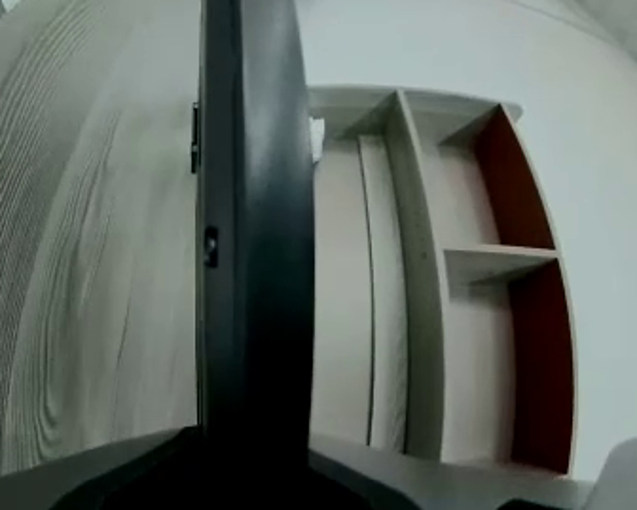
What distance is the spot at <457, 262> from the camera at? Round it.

44 cm

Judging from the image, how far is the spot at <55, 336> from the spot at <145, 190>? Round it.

17 cm

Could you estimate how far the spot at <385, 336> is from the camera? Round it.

47 cm

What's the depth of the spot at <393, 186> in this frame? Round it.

58 cm

